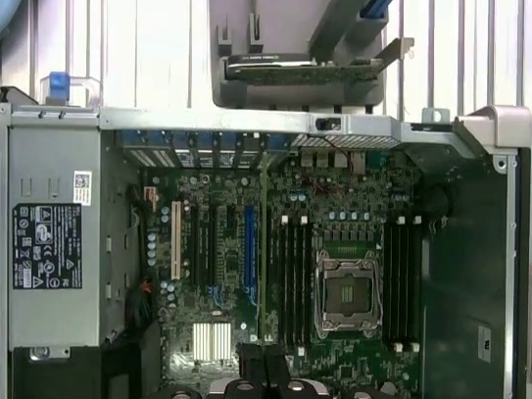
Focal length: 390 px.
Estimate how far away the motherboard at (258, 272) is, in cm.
45.5
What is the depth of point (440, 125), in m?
0.322
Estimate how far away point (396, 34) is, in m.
0.475
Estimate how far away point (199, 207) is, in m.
0.440
